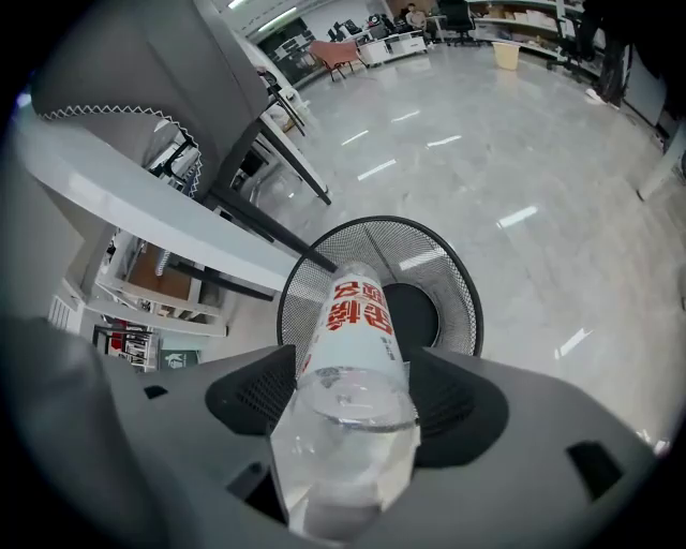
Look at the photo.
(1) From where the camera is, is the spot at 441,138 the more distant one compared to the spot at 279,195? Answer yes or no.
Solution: no
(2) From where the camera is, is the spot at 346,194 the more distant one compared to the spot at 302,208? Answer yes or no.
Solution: no
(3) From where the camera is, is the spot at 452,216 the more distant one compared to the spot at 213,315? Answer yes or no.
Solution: no
